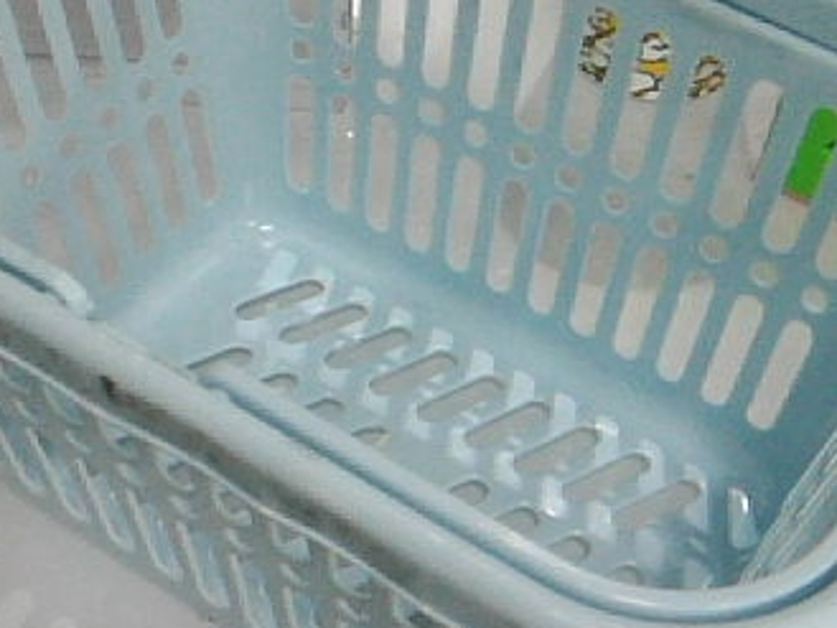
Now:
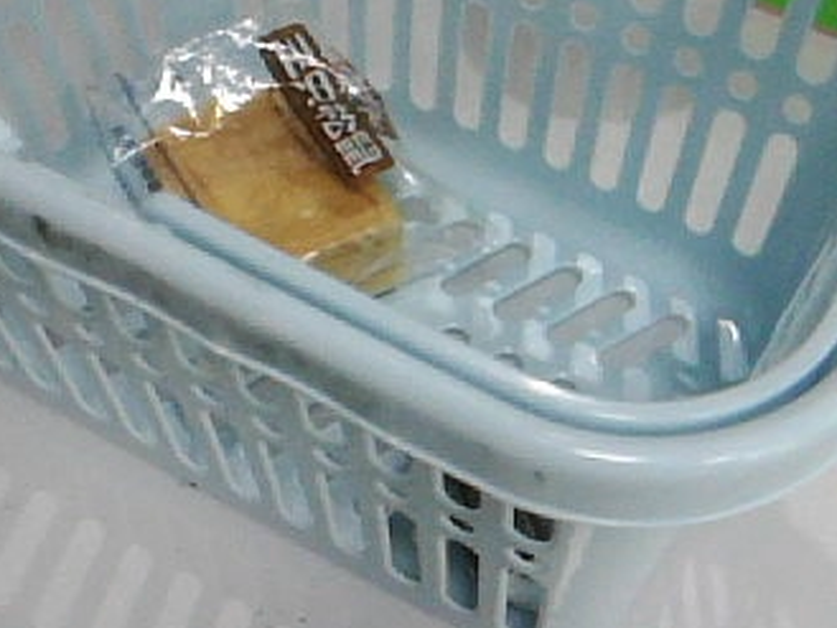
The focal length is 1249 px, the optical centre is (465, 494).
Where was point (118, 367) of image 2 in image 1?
[153, 505]
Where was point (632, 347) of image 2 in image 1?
[645, 508]
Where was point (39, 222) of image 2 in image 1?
[106, 381]
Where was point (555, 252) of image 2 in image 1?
[575, 413]
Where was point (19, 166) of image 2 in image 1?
[91, 329]
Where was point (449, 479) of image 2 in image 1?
out of view
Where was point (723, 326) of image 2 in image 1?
[734, 495]
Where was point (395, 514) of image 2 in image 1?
out of view
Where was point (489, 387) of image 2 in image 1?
[522, 566]
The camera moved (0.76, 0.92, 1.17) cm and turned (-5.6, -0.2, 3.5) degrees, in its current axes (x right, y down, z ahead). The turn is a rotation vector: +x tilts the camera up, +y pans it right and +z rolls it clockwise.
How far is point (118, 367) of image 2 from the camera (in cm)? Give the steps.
Same point in image 1: (153, 505)
Lens distortion: small
With the camera's turn undone = (153, 505) rotated by (5.6, 0.2, -3.5) degrees = (154, 402)
Disparity in x = 154 − 118 = 36 px
Pixels from centre = 154 − 465 = -311 px
Depth = (focal length × move right − pixels from centre × move ahead) / disparity = (1249 × 0.76 − (-311) × 1.17) / 36 = (949.24 − (-363.87)) / 36 = 1313.11 / 36 = 36.5 cm
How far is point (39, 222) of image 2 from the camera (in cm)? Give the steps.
Same point in image 1: (106, 381)
Lens distortion: small
With the camera's turn undone = (106, 381) rotated by (5.6, 0.2, -3.5) degrees = (96, 279)
Disparity in x = 96 − 39 = 57 px
Pixels from centre = 96 − 465 = -369 px
Depth = (focal length × move right − pixels from centre × move ahead) / disparity = (1249 × 0.76 − (-369) × 1.17) / 57 = (949.24 − (-431.73)) / 57 = 1380.97 / 57 = 24.2 cm
